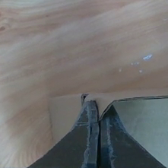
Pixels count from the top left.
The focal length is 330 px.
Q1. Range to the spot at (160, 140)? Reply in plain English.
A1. About 171 millimetres from the camera.

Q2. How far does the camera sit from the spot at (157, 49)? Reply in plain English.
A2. I'd say 278 millimetres.

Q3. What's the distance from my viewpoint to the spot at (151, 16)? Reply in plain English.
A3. About 278 millimetres.

